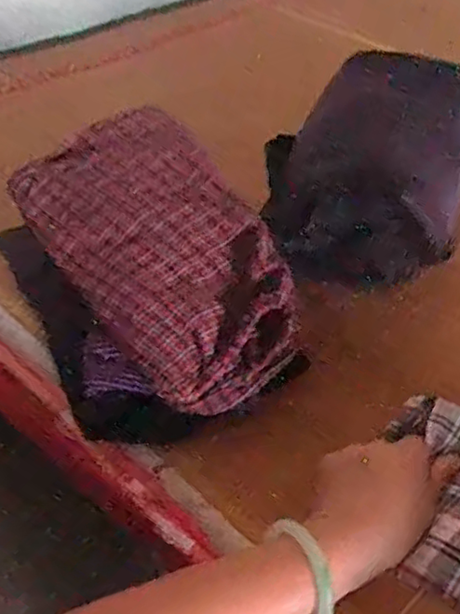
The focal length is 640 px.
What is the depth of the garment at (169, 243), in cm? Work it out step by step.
Edges: (80, 132), (260, 391)
True size ≈ 27.5 cm
Size in the image = √((260 - 80)² + (391 - 132)²) = 315 px
Depth = focal length × true size / size in the image = 640 × 27.5 / 315 = 55.9 cm
